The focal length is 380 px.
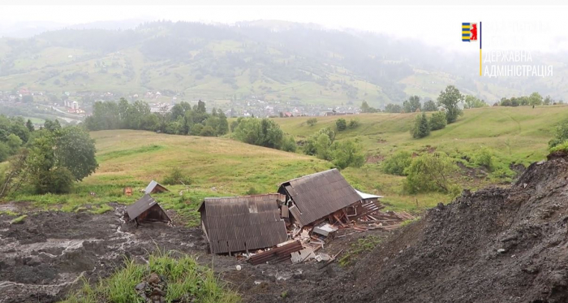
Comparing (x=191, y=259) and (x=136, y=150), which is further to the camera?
(x=136, y=150)

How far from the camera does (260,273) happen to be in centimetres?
1966

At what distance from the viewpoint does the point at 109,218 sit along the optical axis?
1194 inches

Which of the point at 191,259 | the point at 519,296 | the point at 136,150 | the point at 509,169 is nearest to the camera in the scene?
the point at 519,296

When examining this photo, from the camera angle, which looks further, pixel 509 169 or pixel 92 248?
pixel 509 169

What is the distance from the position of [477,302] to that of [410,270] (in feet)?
12.0

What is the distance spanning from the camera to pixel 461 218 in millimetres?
14953

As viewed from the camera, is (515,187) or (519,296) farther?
(515,187)

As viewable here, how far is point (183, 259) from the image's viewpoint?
1482 cm

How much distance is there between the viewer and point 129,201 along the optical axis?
36.6 m

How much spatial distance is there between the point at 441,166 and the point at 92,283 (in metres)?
32.5

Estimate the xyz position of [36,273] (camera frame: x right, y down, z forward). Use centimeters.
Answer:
(-1224, 603, 1873)

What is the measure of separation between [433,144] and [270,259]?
5539 cm

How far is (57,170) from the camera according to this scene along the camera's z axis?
3853cm

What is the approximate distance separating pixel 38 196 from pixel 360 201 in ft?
100

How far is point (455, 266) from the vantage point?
40.9 ft

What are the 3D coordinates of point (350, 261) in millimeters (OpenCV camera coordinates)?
(3580, 5858, 20219)

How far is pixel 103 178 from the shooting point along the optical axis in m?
46.8

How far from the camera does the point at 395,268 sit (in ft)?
46.3

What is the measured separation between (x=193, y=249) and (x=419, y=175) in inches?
956

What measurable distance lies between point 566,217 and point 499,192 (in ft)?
13.4

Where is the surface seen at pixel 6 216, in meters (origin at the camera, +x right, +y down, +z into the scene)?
(-22.31, 5.21, 30.34)

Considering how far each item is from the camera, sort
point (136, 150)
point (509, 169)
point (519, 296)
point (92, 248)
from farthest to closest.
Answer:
point (136, 150)
point (509, 169)
point (92, 248)
point (519, 296)
